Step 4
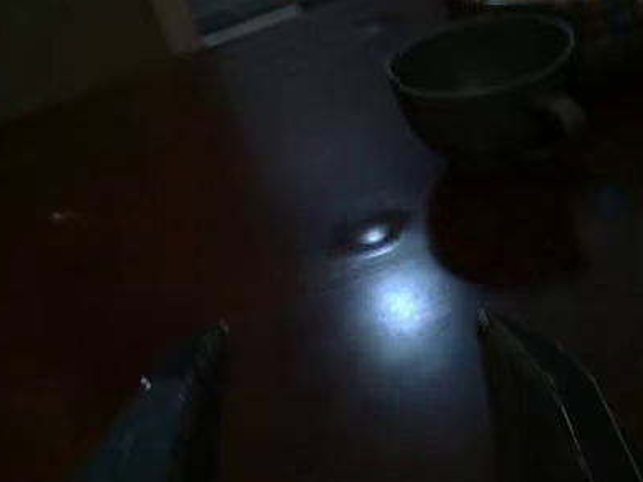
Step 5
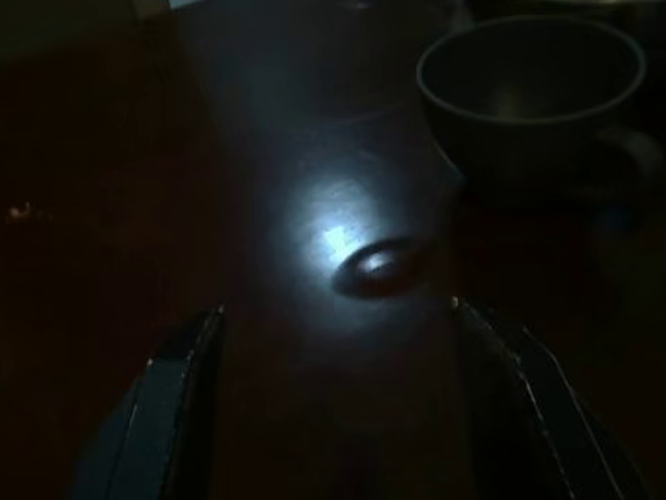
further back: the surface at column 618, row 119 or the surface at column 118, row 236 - the surface at column 118, row 236
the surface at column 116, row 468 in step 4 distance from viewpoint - 7.2 centimetres
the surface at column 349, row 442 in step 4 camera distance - 24.1 centimetres
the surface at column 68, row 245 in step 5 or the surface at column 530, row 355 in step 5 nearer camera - the surface at column 530, row 355 in step 5
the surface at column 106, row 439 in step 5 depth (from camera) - 7.2 centimetres
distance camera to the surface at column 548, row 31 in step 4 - 36.8 centimetres
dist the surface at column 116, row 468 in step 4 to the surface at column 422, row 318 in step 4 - 22.8 centimetres
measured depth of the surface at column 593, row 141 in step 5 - 25.8 centimetres
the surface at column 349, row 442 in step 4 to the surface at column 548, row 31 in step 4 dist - 25.4 centimetres
